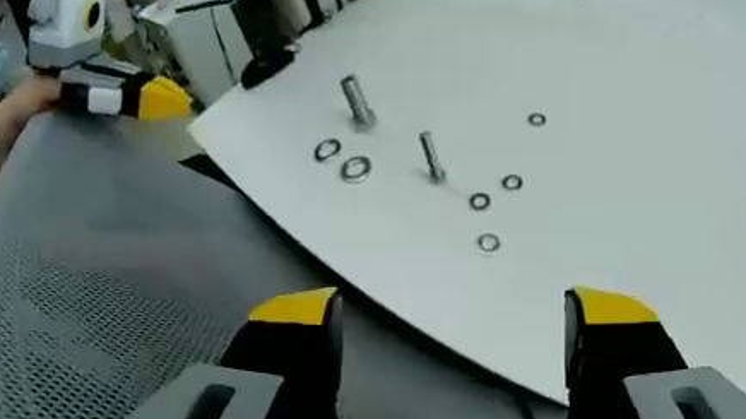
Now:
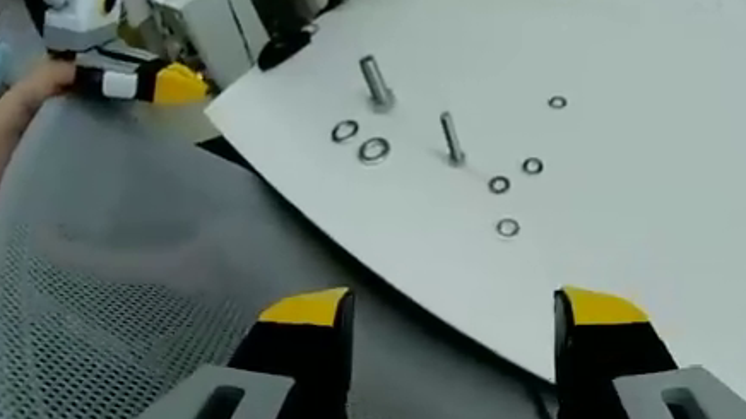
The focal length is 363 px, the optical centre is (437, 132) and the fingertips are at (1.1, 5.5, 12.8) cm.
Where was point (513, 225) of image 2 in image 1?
[493, 240]
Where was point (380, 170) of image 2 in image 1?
[362, 188]
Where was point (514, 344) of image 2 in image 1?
[499, 358]
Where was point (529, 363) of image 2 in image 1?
[516, 376]
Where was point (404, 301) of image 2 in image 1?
[389, 318]
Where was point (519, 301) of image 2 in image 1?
[503, 317]
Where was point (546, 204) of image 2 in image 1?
[527, 219]
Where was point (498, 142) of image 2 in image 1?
[479, 160]
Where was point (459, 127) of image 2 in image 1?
[439, 146]
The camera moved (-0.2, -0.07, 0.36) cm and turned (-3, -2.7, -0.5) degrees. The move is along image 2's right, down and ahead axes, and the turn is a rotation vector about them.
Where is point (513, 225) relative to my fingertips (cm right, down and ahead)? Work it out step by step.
Match in image 1: (493, 240)
Lens distortion: small
Corrected for the turn = (493, 240) rotated by (3, 2.7, 0.5) degrees = (509, 221)
Parallax in x = 509 - 513 = -4 px, too small to triangulate
Depth by eye: about 28.8 cm
Right of the camera: about 6.2 cm
Down from the camera: about 7.7 cm
From the fingertips = (right, down, depth) - fingertips = (6.2, 7.7, 28.8) - (1.1, 5.5, 12.8) = (5.1, 2.2, 16.0) cm
Between the fingers? no
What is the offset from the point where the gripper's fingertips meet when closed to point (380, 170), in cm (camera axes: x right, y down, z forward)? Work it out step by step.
Match in image 1: (362, 188)
Lens distortion: small
Corrected for the turn = (362, 188) rotated by (3, 2.7, 0.5) degrees = (380, 168)
Parallax in y = 168 - 170 = -2 px, too small to triangulate
Depth by eye: about 36.6 cm
Right of the camera = (x - centre x) * depth / focal length = (380 - 437) * 36.6 / 363 = -5.7 cm
Down from the camera = (y - centre y) * depth / focal length = (170 - 132) * 36.6 / 363 = 3.8 cm
From the fingertips = (right, down, depth) - fingertips = (-5.7, 3.8, 36.6) - (1.1, 5.5, 12.8) = (-6.8, -1.7, 23.8) cm
Between the fingers? no
